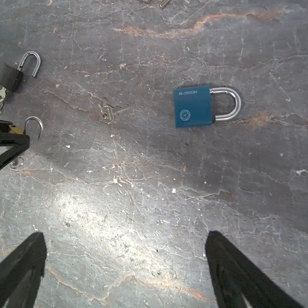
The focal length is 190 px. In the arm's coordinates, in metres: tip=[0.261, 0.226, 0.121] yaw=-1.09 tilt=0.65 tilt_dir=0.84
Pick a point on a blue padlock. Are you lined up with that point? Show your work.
Blue padlock: at (192, 106)
Spot straight below the gripper: (151, 204)
Error right in the image ≈ 0.045 m
Error up in the image ≈ 0.091 m
Image right, in the arm's axes = (cos(yaw), sin(yaw)) = (cos(-1.09), sin(-1.09)) = (0.462, -0.887)
Image up, in the arm's axes = (-sin(yaw), cos(yaw)) = (0.887, 0.462)
Move = error right × image right + error up × image up = 0.045 × (0.462, -0.887) + 0.091 × (0.887, 0.462) = (0.102, 0.002) m
Goal = tip + move = (0.261, 0.226) + (0.102, 0.002) = (0.363, 0.228) m
Distance to move = √(0.102² + 0.002²) = 0.102 m
Lined up (within 0.02 m)? 0.102 ≥ 0.02, so no
